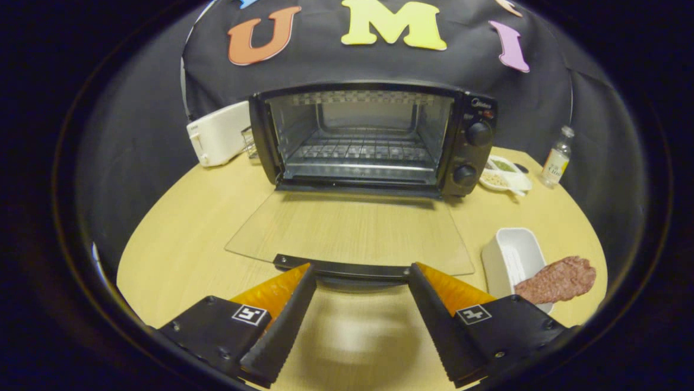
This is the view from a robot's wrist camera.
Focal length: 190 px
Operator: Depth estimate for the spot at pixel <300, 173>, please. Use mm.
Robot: Estimated at 314 mm.
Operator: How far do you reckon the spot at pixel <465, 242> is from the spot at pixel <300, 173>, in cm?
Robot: Just about 28.3 cm.
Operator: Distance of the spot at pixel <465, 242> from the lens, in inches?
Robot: That's 8.6 in.
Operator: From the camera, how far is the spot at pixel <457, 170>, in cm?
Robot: It's about 24.2 cm away.
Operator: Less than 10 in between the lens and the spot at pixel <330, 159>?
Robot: no
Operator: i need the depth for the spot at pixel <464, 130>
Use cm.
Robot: 20.1 cm, roughly.
